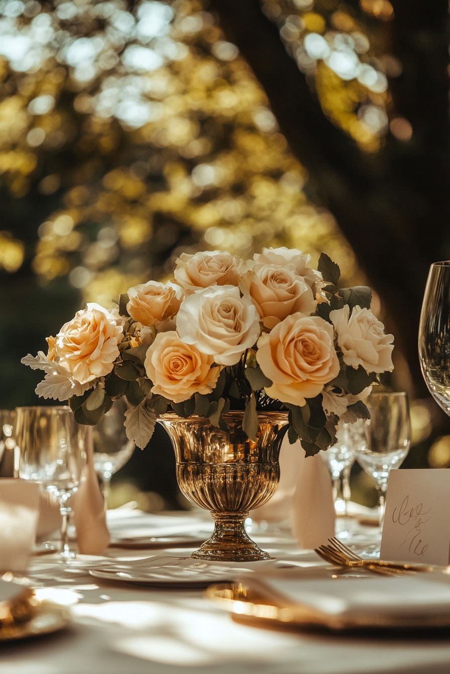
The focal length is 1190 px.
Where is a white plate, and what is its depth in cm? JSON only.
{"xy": [173, 571], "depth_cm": 120.6}
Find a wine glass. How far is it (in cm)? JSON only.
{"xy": [384, 442], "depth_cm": 155.2}
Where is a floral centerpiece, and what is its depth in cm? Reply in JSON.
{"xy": [224, 347], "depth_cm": 121.7}
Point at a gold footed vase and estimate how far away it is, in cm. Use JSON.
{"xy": [227, 476], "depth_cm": 132.1}
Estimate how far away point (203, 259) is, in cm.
132.4
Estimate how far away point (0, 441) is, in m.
1.715
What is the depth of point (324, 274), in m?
1.325
